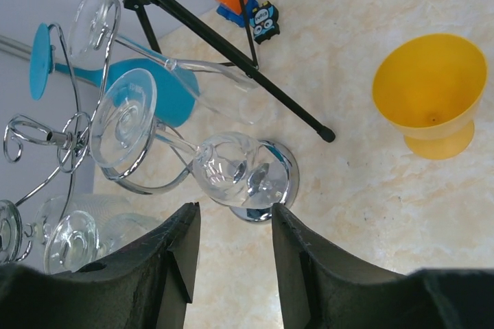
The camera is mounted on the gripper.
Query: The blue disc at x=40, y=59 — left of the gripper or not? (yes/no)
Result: yes
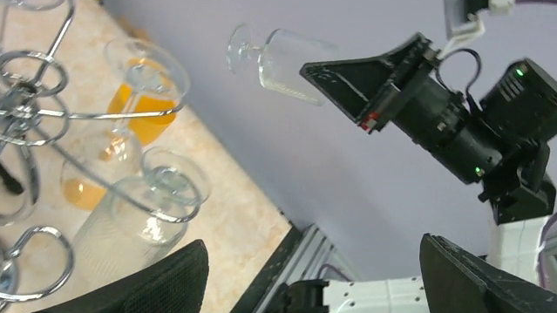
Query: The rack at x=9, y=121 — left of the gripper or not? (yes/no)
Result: yes
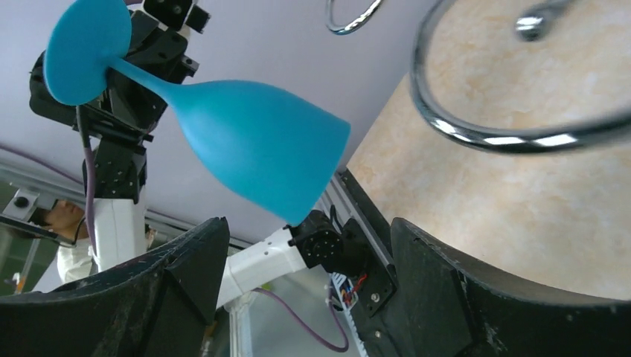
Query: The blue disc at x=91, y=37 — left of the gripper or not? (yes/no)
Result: yes
